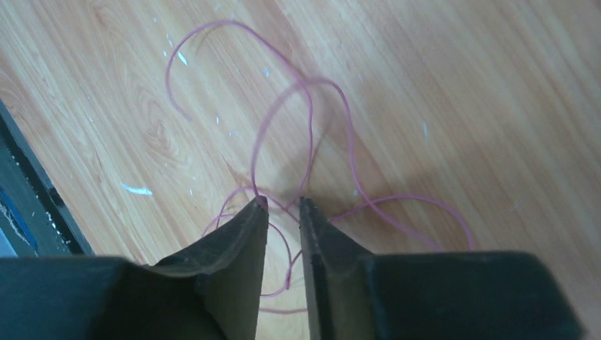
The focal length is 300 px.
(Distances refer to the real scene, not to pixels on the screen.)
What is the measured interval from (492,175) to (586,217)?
0.031 m

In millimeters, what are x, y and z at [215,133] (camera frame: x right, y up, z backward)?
(-45, 19, -167)

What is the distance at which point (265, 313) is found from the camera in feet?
0.623

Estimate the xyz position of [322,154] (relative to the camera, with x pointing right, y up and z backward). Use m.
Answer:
(0.012, 0.006, -0.140)

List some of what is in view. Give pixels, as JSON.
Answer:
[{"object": "thin red cable", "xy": [310, 120]}]

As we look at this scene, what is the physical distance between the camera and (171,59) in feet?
0.549

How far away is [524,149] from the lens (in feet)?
0.340

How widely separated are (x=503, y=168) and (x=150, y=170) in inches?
7.76

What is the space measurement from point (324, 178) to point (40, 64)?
24.3 centimetres

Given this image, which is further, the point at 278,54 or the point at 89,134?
the point at 89,134

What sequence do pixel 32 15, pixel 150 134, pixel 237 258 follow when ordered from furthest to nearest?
pixel 32 15 → pixel 150 134 → pixel 237 258

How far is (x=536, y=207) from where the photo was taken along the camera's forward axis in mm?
107

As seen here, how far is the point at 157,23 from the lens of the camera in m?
0.164

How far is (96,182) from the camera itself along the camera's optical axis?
9.50 inches

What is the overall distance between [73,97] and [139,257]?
13.2cm

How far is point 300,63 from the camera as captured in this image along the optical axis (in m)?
0.133

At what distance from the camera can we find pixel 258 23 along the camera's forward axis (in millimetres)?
137

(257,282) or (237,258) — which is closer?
(237,258)
